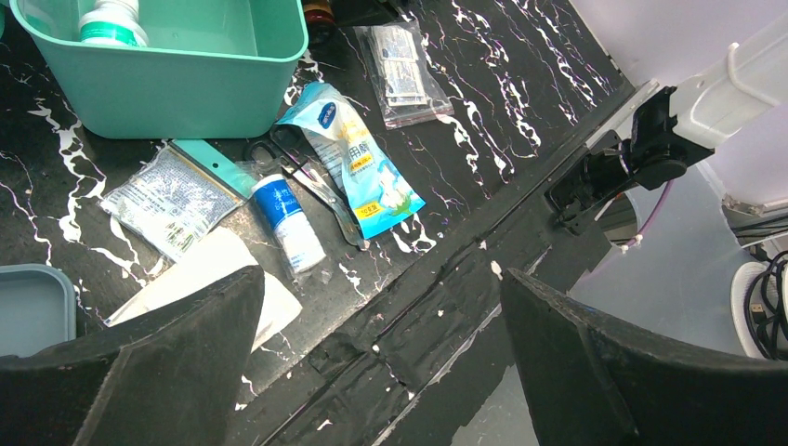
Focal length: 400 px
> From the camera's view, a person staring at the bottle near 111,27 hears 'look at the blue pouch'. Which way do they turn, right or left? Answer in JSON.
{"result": "right"}
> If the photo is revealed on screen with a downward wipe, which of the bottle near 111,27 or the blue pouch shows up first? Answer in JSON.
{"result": "the bottle"}
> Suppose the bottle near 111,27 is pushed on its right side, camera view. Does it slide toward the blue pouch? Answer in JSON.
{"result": "no"}
